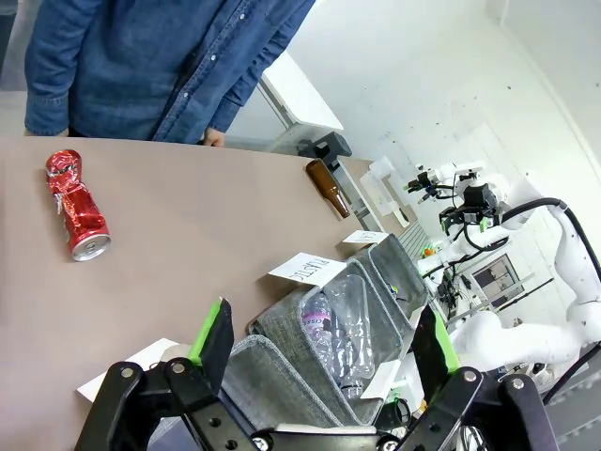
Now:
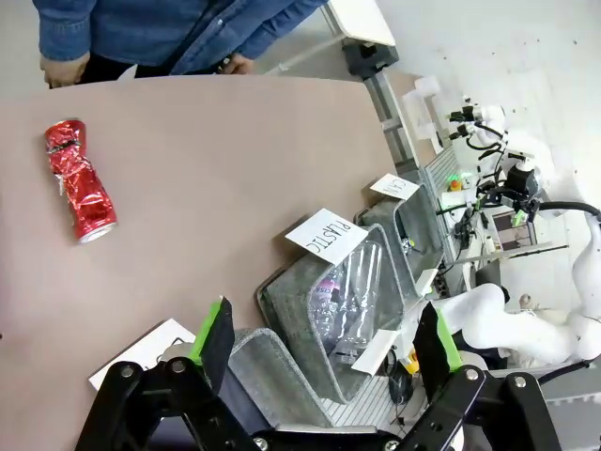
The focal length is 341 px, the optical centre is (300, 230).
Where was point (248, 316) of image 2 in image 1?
hidden
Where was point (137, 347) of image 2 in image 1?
hidden
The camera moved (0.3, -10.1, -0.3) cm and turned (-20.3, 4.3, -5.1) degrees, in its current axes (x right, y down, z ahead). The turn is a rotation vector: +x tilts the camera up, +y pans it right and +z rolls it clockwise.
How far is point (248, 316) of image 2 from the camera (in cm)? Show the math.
Same point in image 1: hidden, so can't triangulate
Estimated depth ≈ 54.0 cm
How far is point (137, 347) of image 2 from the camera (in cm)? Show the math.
Same point in image 1: hidden, so can't triangulate
Estimated depth ≈ 34.8 cm
